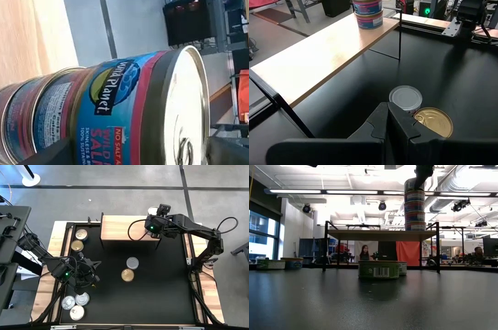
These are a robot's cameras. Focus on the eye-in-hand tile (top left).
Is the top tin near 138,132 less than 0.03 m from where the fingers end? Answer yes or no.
yes
